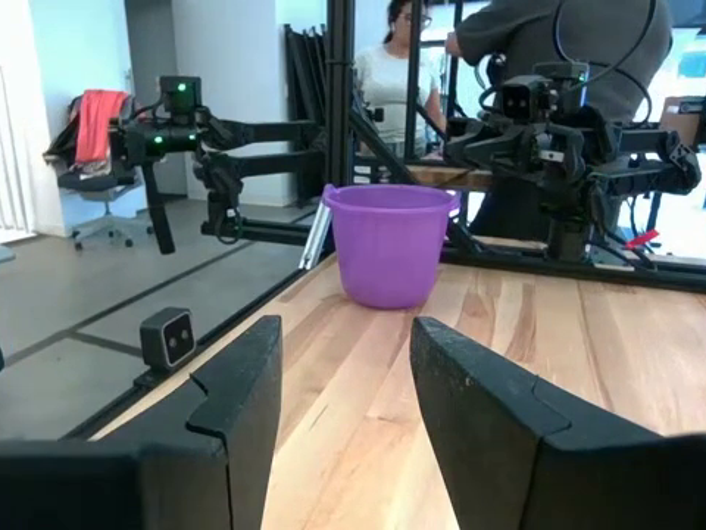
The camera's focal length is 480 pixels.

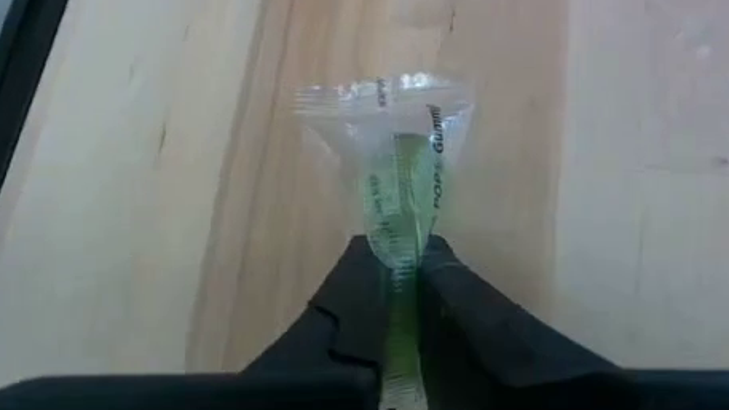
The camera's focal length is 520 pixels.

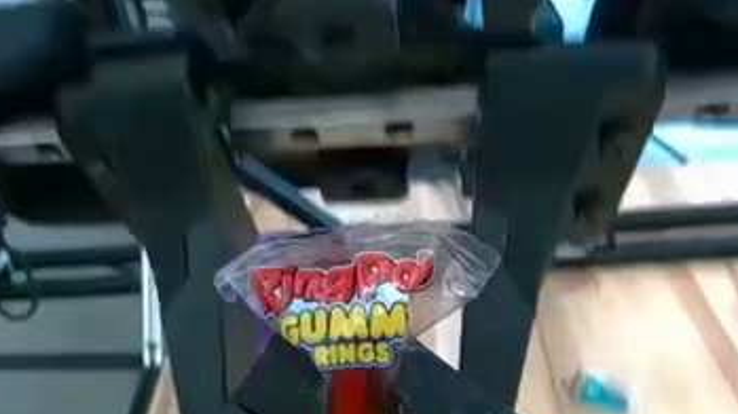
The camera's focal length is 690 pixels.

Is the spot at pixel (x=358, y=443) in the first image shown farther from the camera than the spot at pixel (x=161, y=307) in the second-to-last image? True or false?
true
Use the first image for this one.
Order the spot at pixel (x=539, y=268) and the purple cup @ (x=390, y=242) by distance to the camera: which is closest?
the purple cup @ (x=390, y=242)
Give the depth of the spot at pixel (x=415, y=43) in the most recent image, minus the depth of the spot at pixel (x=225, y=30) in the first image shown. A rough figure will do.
-4.8 m
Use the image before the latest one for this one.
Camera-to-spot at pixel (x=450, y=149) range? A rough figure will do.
about 0.1 m
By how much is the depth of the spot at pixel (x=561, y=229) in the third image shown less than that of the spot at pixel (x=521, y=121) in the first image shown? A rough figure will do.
0.5 m
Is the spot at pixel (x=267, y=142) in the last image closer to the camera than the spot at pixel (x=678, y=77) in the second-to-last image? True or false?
false
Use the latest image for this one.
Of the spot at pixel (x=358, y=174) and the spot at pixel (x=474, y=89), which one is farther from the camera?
the spot at pixel (x=358, y=174)
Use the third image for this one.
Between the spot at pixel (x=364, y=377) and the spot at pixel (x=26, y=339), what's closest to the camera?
the spot at pixel (x=364, y=377)
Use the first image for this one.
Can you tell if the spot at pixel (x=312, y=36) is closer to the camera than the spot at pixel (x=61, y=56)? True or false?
false
